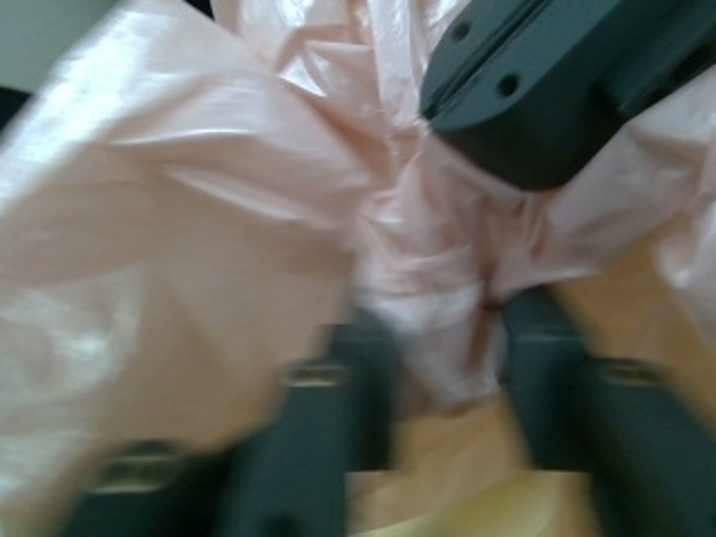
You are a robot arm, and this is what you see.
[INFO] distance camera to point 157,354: 9 cm
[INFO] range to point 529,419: 7 cm
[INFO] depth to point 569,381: 7 cm
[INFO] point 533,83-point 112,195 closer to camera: Point 533,83
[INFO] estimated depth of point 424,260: 8 cm
